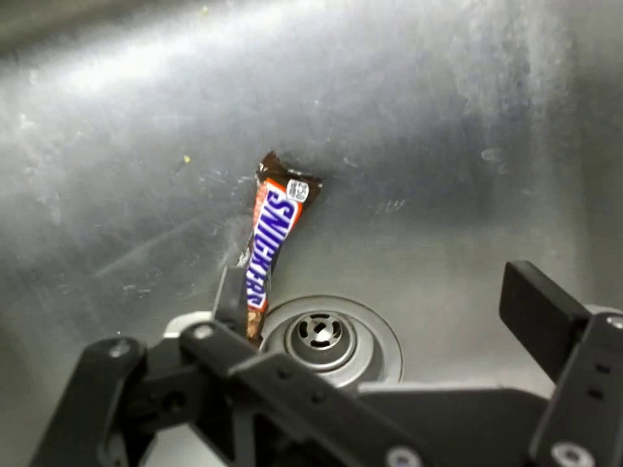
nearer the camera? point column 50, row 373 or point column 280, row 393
point column 280, row 393

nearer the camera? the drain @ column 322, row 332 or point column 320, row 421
point column 320, row 421

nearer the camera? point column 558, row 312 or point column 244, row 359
point column 244, row 359

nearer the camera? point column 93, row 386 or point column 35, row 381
point column 93, row 386

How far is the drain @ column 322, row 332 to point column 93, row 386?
~0.249 m

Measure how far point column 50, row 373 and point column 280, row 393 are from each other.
~0.293 m

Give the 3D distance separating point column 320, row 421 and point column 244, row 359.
~0.027 m

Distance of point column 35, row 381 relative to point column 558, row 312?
~0.315 m

